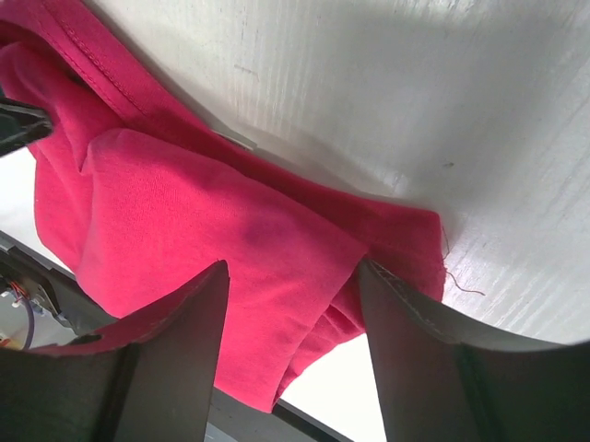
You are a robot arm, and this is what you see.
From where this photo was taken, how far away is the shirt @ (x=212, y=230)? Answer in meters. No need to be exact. 0.16m
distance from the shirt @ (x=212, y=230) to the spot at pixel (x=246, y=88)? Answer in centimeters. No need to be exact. 6cm
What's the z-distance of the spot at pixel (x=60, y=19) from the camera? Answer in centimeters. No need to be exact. 15cm
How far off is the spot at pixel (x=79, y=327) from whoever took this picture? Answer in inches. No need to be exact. 18in
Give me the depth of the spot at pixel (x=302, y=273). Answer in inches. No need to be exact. 6in
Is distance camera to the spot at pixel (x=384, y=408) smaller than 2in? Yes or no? no
